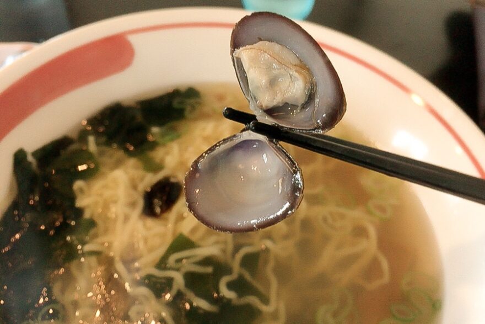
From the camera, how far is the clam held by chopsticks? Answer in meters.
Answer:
0.150 metres
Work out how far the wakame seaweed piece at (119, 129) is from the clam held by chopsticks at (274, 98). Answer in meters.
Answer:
0.088 metres
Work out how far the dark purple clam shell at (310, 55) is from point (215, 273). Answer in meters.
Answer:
0.078 metres
